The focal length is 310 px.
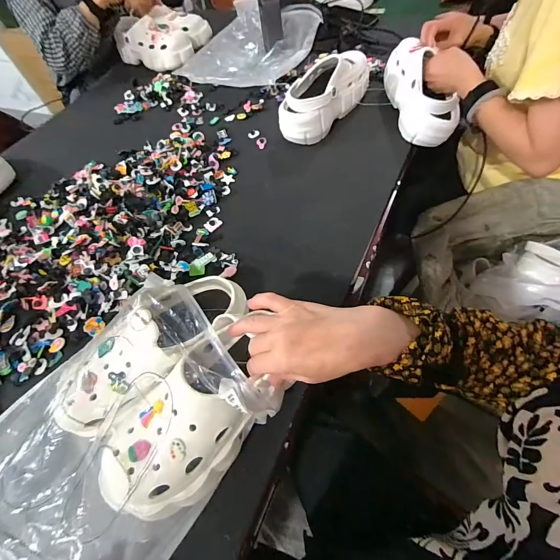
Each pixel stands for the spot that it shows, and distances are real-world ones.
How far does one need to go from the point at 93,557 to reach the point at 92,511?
5.0cm

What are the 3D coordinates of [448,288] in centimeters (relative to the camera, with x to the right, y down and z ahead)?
(31.4, 1.6, 58.5)

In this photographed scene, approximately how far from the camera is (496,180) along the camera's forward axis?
0.711 m

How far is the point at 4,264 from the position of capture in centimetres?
60.5

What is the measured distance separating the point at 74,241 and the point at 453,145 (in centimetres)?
93.4

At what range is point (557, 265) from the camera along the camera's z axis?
595 mm

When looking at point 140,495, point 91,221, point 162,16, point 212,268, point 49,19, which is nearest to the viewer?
point 140,495

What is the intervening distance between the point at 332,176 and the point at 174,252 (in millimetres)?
346

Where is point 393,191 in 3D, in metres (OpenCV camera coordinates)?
(0.225, -0.175, 0.621)

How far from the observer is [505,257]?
680mm

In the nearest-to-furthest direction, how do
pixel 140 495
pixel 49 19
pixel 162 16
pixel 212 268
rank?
pixel 140 495 → pixel 212 268 → pixel 49 19 → pixel 162 16

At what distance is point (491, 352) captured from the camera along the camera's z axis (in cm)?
28.0

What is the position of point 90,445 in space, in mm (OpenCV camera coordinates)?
(-204, 178, 337)

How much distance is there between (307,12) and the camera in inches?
34.81

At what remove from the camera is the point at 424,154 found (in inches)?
35.63

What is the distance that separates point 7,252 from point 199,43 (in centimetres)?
85.6

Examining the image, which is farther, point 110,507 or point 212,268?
point 212,268

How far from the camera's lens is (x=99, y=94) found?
3.594ft

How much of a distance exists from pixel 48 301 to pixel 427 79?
0.831 metres

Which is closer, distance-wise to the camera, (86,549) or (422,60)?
(86,549)

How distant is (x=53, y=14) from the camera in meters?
0.855

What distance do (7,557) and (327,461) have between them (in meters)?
0.503

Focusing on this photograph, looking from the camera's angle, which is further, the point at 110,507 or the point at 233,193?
the point at 233,193
